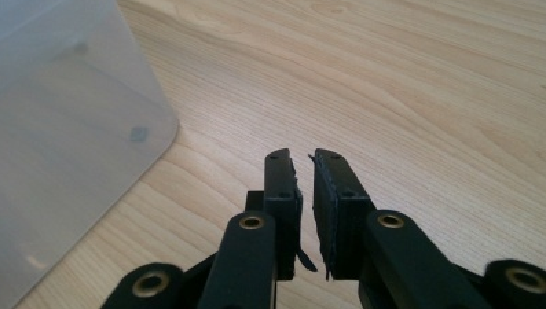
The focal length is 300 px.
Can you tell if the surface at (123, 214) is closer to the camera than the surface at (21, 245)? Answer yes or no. no
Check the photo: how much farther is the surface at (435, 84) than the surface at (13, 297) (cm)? That's about 5.2 cm.
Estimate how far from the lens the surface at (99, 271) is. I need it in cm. Somewhere near 15.6 cm.
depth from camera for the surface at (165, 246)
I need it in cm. 16.0 cm from the camera.
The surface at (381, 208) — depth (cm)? The camera is 16.1 cm from the surface at (381, 208).
